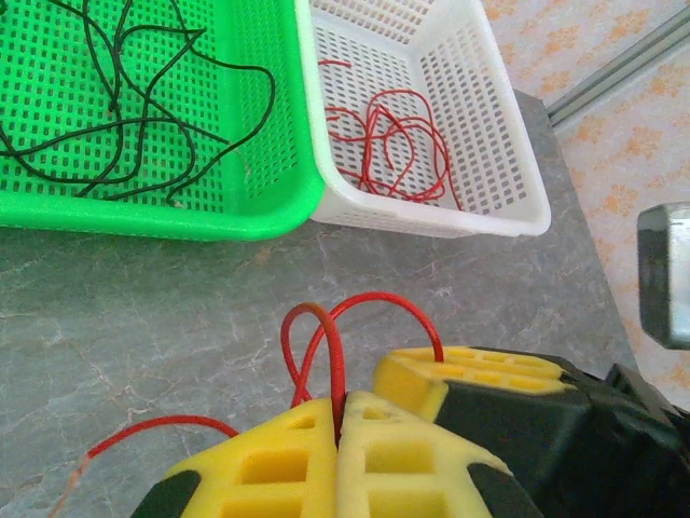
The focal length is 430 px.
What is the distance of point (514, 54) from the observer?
2.143 feet

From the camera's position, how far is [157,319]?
30.3 cm

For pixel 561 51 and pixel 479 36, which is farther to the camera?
pixel 561 51

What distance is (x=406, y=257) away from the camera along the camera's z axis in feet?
1.474

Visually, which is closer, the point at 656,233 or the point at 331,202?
the point at 656,233

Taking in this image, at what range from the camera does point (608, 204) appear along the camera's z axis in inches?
28.10

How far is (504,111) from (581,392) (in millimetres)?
415

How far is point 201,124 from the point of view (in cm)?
37.6

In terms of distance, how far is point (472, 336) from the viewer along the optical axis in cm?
45.6

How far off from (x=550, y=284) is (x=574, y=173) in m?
0.313

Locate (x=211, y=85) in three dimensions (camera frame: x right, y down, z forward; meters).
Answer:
(-0.119, -0.162, 0.393)

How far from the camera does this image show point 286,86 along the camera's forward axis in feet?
1.091

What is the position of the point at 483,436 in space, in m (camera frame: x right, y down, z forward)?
(0.042, 0.051, 0.122)

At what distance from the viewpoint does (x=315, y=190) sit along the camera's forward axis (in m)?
0.290

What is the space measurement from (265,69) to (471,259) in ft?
1.010

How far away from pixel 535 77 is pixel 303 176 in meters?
0.594

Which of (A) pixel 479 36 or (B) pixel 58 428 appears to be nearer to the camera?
(B) pixel 58 428

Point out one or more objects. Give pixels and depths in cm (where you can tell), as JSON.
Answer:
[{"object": "black cables", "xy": [129, 119]}, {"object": "white basket", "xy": [431, 221], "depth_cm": 32.8}, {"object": "green basket", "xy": [161, 216], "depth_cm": 23.0}, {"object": "counter", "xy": [129, 312], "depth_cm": 29.5}]
